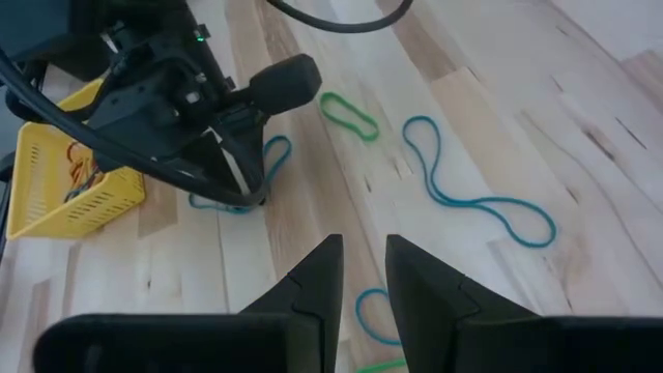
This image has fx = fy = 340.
[request] To center the gripper on the yellow bin at pixel x=42, y=217, go left or right?
[reply] Left
[request] How far forward is the yellow bin at pixel x=42, y=217, measured from the fingertips along where the gripper points?
[reply] 20.5 centimetres
